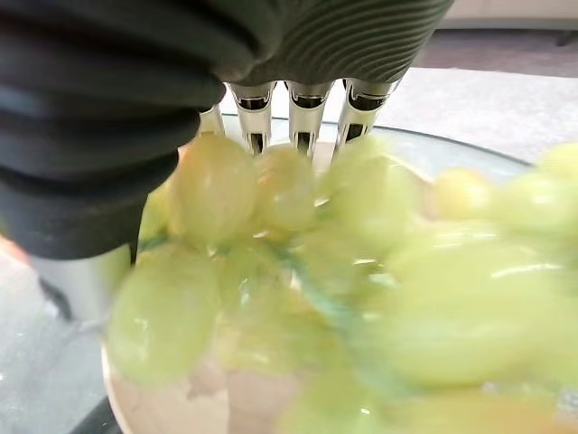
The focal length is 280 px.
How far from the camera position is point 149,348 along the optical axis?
6.4cm

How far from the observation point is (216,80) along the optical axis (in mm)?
61

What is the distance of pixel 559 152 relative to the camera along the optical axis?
112mm

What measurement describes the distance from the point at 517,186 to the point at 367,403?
0.317 ft

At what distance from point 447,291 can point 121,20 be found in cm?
8.8

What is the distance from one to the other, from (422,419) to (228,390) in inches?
3.20

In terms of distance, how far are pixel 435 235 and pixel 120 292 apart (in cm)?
8.7

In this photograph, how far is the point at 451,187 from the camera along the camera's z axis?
122 millimetres

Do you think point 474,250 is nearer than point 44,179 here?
No

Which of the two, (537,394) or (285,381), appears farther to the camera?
(285,381)

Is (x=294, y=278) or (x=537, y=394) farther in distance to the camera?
(x=294, y=278)

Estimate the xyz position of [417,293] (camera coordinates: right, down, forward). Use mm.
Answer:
(39, 17, 78)

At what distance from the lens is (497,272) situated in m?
0.074

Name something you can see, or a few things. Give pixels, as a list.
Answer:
- green grapes [361,272]

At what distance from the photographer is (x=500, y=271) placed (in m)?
0.074

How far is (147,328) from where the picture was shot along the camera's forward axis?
0.063m

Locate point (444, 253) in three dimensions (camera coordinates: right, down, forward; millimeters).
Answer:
(48, 7, 82)

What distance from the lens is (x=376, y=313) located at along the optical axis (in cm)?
8.4
